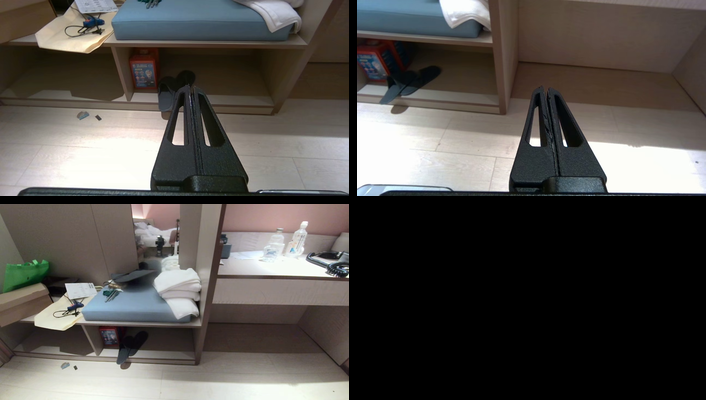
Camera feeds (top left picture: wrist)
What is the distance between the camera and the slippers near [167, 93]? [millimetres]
1008 mm
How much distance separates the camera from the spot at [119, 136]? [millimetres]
931 mm
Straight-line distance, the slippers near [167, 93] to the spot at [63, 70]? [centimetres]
78.0 cm
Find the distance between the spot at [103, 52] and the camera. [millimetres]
1335 mm
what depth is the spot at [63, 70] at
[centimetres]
122.4 cm
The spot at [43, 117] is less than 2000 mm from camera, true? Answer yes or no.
yes
